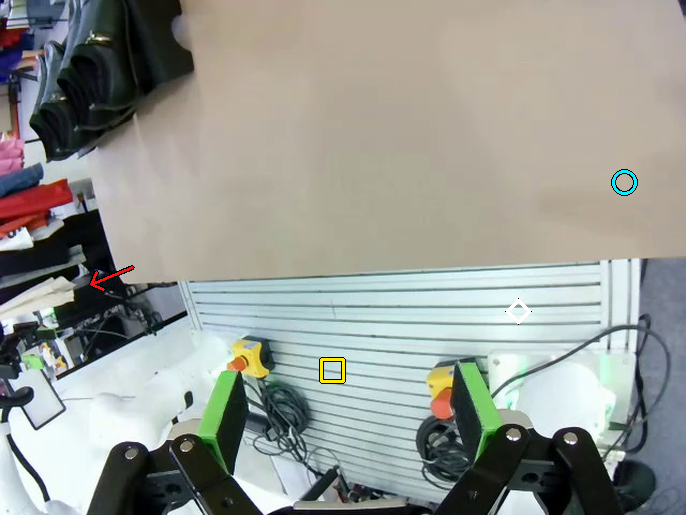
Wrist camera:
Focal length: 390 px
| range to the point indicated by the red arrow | 267 centimeters |
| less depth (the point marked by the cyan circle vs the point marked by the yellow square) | the point marked by the cyan circle |
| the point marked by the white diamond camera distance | 54 centimeters |
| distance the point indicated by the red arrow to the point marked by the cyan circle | 331 centimeters |
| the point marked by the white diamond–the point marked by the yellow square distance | 42 centimeters |
